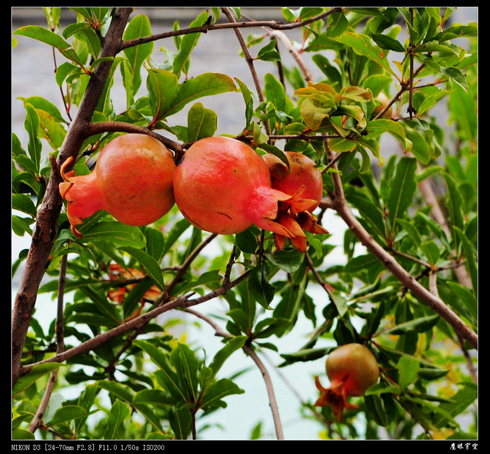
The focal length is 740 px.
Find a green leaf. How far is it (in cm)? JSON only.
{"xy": [136, 55], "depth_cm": 66.0}
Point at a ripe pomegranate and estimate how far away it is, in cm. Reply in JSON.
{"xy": [226, 188], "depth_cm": 48.1}
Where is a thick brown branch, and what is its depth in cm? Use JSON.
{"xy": [53, 195], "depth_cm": 53.9}
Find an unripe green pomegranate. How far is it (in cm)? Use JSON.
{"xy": [347, 376], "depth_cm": 72.9}
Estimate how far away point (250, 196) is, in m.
0.487
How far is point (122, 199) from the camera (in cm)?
49.5
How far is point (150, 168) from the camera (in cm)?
49.4
